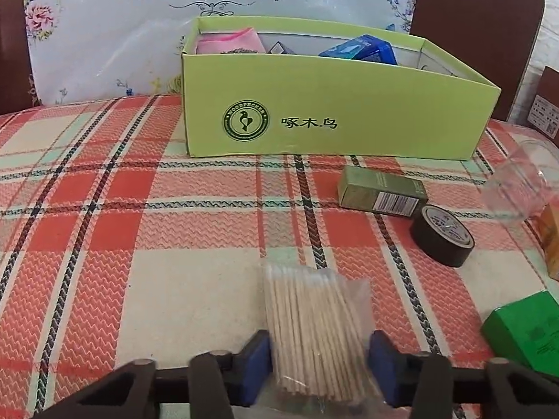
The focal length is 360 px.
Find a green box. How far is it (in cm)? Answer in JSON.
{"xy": [364, 188], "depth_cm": 23.7}
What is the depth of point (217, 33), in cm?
31.7
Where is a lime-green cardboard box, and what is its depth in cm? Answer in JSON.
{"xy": [427, 104], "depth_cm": 27.8}
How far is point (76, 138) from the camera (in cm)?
26.6
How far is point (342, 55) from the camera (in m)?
0.272
